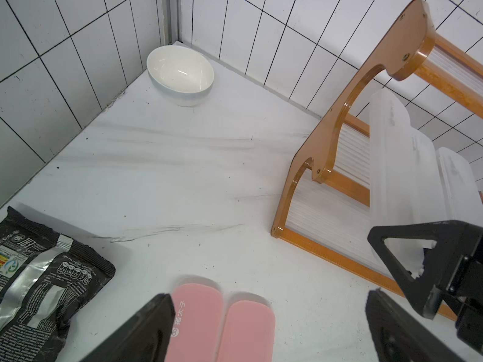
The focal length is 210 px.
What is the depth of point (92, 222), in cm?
29.5
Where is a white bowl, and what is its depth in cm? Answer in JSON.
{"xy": [181, 73], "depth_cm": 45.0}
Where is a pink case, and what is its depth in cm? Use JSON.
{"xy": [246, 345], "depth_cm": 29.7}
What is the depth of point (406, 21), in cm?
21.5
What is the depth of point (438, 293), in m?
0.140
